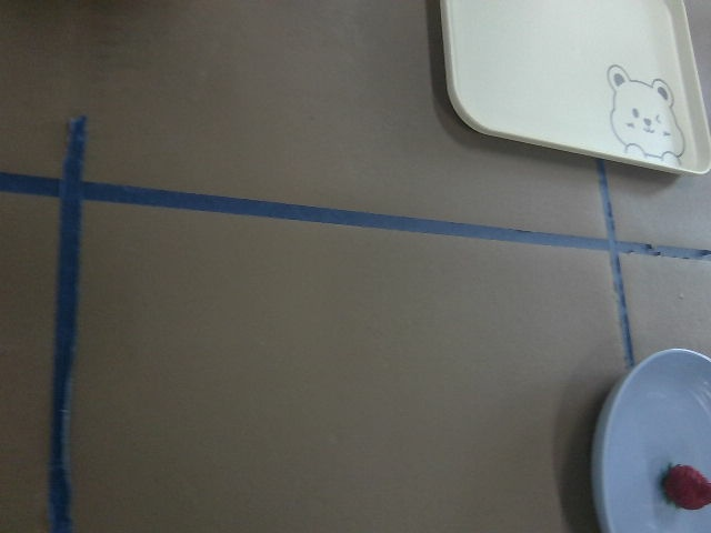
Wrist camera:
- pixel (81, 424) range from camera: 0.25 meters.
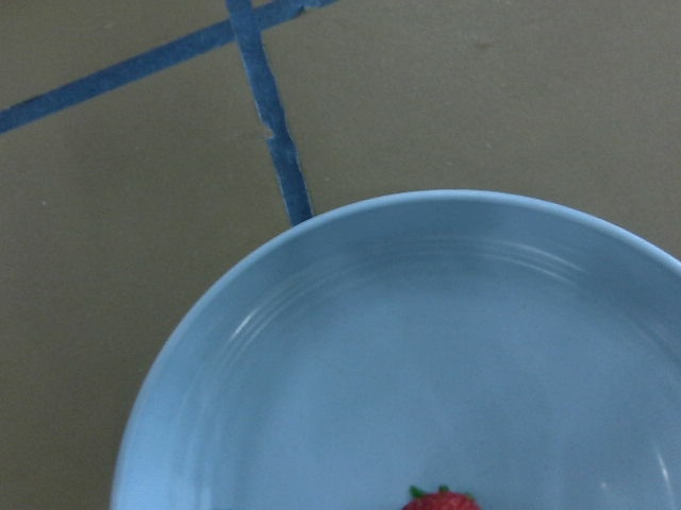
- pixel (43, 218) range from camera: 0.20 meters.
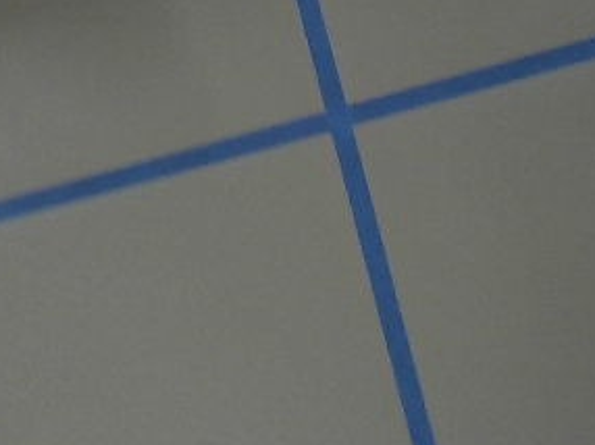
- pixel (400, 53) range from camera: 0.40 meters.
